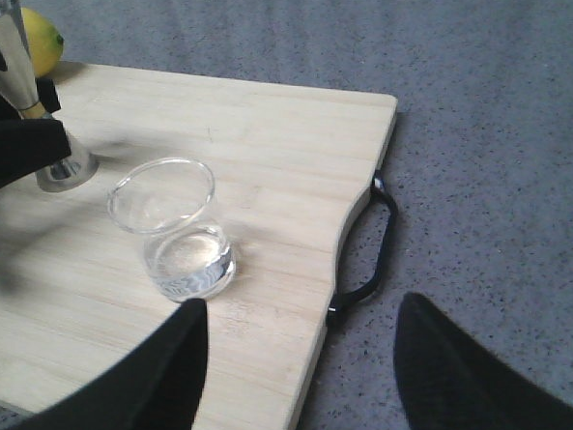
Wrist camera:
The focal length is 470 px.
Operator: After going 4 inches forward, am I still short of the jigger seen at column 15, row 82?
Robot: yes
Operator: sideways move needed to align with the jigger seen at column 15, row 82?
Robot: 6.5 inches to the left to line up with the jigger seen at column 15, row 82.
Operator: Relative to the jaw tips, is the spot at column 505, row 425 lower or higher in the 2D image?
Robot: The spot at column 505, row 425 is lower in the 2D image.
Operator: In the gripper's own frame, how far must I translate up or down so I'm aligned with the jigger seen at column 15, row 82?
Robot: For the arm to point straight at the jigger seen at column 15, row 82, its up/down shift in the gripper frame is 1.5 inches up.
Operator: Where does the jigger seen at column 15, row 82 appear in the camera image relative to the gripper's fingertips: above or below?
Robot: The jigger seen at column 15, row 82 appears above the gripper's fingertips in the camera image.
